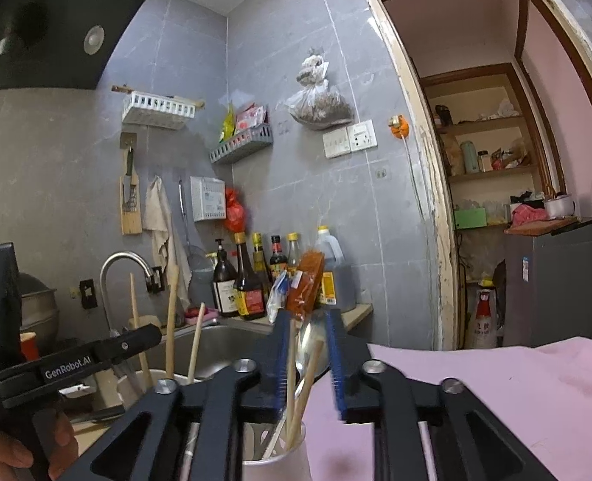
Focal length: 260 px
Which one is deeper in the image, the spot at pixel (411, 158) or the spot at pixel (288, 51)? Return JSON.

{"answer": "spot at pixel (288, 51)"}

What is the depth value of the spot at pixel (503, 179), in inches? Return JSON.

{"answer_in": 55.8}

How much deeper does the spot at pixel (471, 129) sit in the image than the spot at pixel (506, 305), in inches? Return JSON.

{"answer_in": 17.6}

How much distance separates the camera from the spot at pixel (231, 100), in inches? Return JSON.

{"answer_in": 41.4}

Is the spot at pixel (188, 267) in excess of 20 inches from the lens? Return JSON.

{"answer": true}

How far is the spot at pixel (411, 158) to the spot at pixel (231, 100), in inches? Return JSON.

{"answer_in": 33.1}

